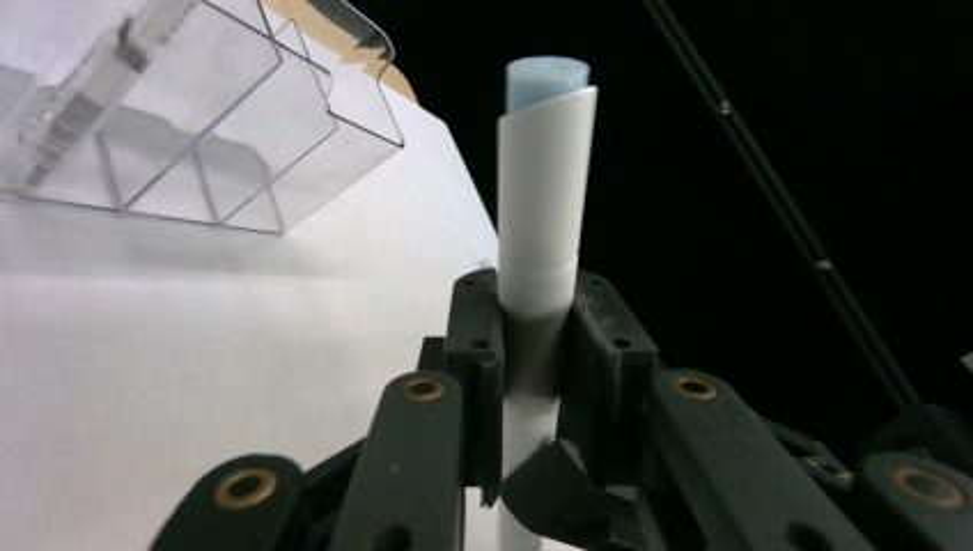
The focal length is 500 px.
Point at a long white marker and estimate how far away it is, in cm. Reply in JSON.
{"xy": [545, 129], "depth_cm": 7.4}
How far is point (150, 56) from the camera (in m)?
0.136
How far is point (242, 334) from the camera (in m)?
0.214
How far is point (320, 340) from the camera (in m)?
0.253
